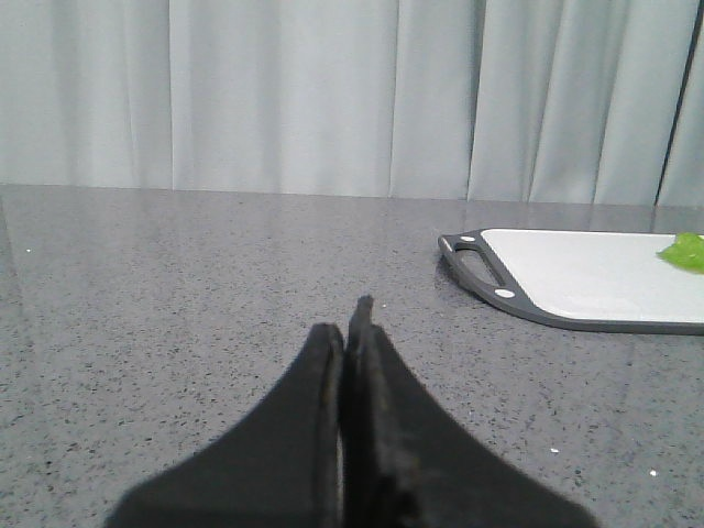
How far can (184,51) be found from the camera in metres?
0.726

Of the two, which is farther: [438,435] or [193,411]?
[193,411]

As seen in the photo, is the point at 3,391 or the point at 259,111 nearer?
the point at 3,391

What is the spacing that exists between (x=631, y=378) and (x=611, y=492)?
111 mm

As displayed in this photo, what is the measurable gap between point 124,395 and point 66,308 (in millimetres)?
139

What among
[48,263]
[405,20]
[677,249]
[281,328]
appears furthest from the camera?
[405,20]

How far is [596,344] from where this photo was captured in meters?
0.373

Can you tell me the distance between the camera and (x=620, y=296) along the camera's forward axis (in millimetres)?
439

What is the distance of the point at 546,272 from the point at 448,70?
0.363 metres

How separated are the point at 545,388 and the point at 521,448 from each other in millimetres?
61

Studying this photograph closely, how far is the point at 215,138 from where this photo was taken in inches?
30.17

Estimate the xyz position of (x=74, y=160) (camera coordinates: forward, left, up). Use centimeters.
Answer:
(77.8, 39.9, 11.4)

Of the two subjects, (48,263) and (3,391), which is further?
(48,263)

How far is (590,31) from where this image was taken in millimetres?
729

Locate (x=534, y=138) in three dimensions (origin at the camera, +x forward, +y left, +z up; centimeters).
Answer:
(77.0, -25.7, 14.4)

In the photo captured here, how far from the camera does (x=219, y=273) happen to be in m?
0.476

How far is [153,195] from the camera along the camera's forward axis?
75.8 centimetres

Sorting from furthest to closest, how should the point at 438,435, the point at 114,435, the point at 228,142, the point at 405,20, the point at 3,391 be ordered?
the point at 228,142, the point at 405,20, the point at 3,391, the point at 114,435, the point at 438,435

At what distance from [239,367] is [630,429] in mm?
219

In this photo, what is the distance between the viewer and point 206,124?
76.0 cm

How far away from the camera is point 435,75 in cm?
73.7

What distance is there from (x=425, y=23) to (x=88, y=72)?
456mm

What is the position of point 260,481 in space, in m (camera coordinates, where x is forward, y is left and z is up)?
(0.061, 0.010, -0.027)
